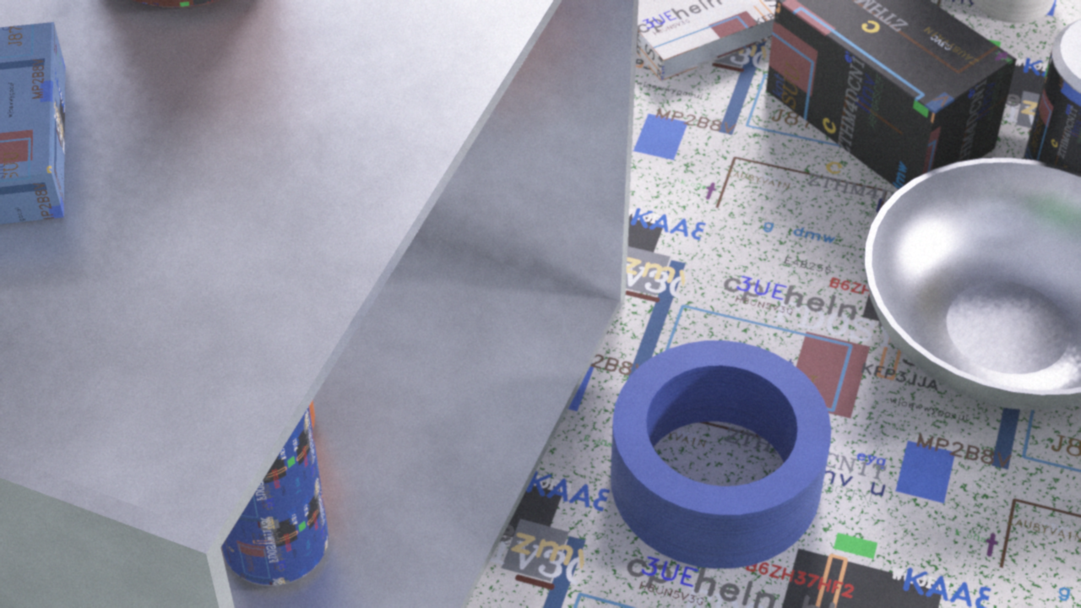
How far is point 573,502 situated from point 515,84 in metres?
0.217

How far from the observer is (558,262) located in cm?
108.9

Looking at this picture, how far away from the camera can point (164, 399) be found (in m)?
0.674

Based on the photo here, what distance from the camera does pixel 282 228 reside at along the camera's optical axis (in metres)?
0.726

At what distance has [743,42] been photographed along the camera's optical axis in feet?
4.051

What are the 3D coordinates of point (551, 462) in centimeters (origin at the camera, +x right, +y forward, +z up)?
(0.6, 103.0, -8.3)

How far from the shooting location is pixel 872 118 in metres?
1.140

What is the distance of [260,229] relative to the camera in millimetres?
726

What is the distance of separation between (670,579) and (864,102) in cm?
32.3

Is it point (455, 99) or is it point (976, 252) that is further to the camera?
point (976, 252)

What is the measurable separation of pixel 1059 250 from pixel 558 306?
285 millimetres

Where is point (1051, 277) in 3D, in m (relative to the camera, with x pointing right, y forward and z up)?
(0.288, 1.105, 0.015)

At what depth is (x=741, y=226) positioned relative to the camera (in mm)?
1138

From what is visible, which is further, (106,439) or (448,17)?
(448,17)

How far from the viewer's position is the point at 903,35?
1135 mm

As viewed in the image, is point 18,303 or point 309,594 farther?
point 309,594

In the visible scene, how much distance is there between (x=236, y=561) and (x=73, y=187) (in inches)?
11.00
